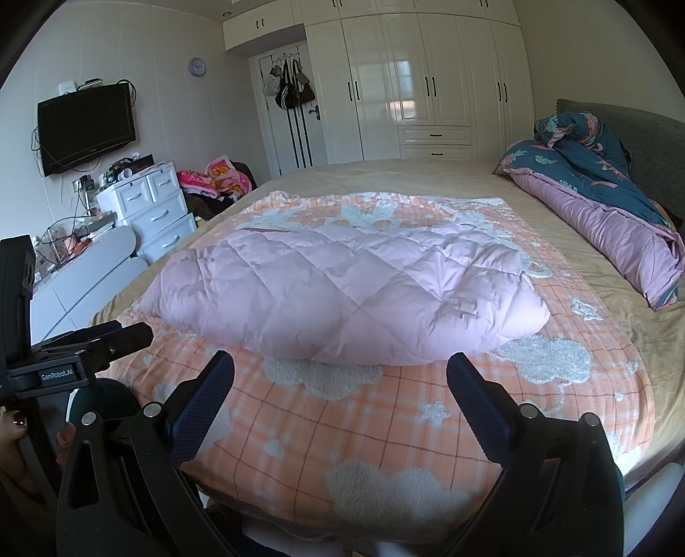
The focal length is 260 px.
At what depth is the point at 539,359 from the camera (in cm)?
25.4

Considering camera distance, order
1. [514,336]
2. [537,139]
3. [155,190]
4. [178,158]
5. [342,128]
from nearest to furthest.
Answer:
[514,336], [537,139], [155,190], [178,158], [342,128]

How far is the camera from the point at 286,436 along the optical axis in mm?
227

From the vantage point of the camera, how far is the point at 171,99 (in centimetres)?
153.3

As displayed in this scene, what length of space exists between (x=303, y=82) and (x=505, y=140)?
248.6cm

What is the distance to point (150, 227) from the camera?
51.66 inches

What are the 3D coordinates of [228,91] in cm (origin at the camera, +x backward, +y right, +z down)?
(-227.4, -132.3, -224.1)

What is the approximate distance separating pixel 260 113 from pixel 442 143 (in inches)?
95.10

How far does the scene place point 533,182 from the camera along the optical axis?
79.2 cm

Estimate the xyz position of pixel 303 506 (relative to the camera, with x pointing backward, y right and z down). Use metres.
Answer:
(-0.170, -0.033, 0.201)

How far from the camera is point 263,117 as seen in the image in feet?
9.841

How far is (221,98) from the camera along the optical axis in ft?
7.165

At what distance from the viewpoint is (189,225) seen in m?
1.641

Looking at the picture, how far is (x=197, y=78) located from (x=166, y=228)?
68.68 inches

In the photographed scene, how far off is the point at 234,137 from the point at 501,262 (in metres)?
3.179

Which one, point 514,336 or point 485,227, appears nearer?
point 514,336

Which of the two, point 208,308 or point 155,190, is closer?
point 208,308
